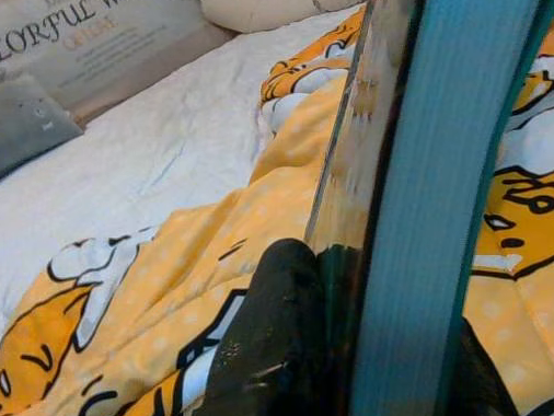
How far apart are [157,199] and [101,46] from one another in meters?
0.993

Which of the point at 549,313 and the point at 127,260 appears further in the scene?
the point at 127,260

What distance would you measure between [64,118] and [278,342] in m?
1.372

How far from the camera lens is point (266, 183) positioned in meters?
0.439

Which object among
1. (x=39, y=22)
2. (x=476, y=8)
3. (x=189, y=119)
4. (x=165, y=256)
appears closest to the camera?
(x=476, y=8)

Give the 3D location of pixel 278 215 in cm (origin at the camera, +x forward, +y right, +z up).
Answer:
(34.8, 0.2, -0.6)

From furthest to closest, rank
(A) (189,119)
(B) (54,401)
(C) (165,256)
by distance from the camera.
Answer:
(A) (189,119) → (C) (165,256) → (B) (54,401)

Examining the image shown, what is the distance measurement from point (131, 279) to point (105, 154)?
64.9 cm

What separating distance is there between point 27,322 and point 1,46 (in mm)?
1174

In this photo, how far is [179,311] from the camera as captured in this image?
324mm

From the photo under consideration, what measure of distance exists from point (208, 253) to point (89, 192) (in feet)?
1.753

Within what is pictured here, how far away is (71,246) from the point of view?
0.599 metres

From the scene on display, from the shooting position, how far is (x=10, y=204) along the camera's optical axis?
39.56 inches

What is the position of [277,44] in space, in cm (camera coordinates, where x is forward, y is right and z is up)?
(123.2, 0.3, 45.0)

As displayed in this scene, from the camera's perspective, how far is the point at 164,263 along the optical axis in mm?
434

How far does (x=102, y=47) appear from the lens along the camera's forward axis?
145.7 centimetres

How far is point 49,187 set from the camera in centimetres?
98.4

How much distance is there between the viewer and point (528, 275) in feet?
0.861

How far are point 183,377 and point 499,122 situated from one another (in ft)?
0.894

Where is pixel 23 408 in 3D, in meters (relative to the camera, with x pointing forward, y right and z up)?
(0.414, -0.229, -0.182)

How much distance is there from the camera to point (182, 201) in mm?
633

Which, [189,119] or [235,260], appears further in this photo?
[189,119]

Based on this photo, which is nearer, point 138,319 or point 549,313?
point 549,313
